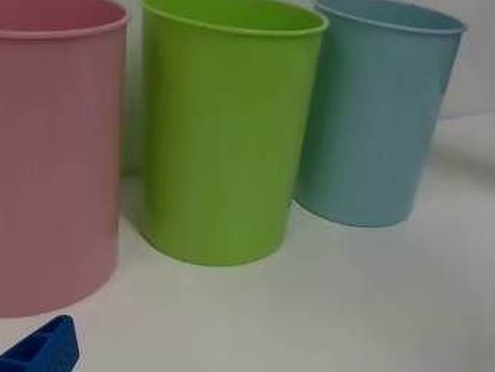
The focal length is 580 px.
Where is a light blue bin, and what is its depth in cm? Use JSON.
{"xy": [375, 128], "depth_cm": 54.8}
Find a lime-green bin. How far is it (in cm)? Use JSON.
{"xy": [224, 119], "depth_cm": 43.8}
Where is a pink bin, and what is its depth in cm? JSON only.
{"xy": [27, 142], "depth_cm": 35.8}
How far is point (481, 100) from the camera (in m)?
0.975
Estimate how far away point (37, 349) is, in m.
0.137
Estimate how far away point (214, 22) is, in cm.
54.9
